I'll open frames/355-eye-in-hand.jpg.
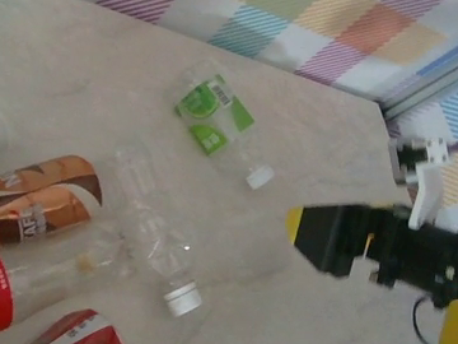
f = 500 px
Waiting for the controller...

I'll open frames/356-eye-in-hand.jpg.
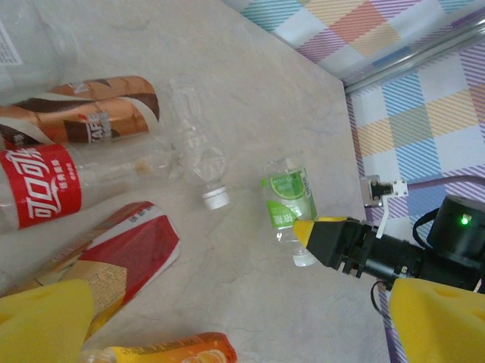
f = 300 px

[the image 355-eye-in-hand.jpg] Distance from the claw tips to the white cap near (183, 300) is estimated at 36.6cm.
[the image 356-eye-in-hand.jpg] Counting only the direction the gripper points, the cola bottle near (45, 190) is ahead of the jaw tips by 12.8cm.
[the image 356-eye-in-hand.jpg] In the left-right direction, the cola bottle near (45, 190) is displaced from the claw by 14.4cm to the left.
